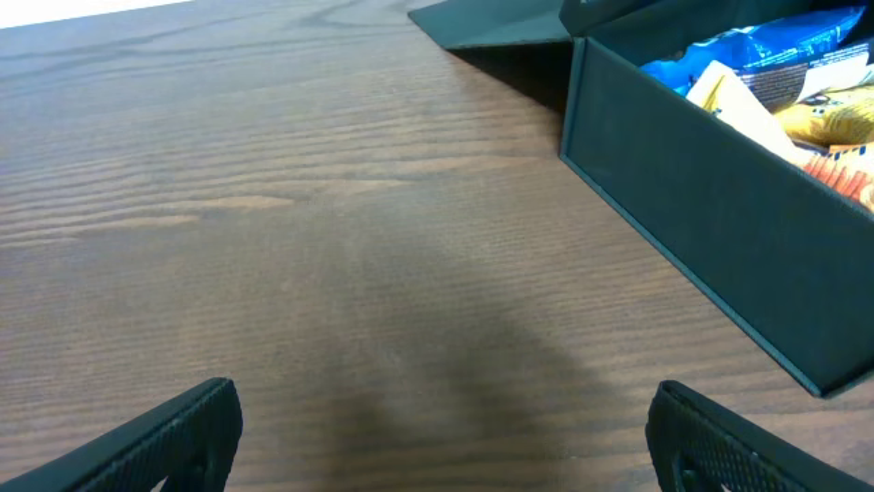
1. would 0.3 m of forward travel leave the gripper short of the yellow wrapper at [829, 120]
Nope
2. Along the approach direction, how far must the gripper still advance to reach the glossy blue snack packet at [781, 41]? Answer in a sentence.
Counting only the direction the gripper points, the glossy blue snack packet at [781, 41] is ahead of the jaw tips by 8.9 in.
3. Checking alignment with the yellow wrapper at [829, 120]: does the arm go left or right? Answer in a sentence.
Relative to the gripper, the yellow wrapper at [829, 120] is on the right.
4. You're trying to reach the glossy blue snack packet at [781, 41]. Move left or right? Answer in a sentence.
The glossy blue snack packet at [781, 41] lies to the gripper's right.
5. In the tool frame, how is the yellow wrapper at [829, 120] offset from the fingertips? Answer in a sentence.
Using the gripper's own axes, the move from the fingertips to the yellow wrapper at [829, 120] is 8.6 in to the right, 1.1 in up and 7.1 in forward.
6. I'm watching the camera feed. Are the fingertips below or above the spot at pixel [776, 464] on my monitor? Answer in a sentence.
The fingertips appear above the spot at pixel [776, 464] in the camera image.
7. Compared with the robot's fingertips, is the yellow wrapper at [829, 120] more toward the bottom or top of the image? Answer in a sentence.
The yellow wrapper at [829, 120] is nearer the top of the image than the robot's fingertips.
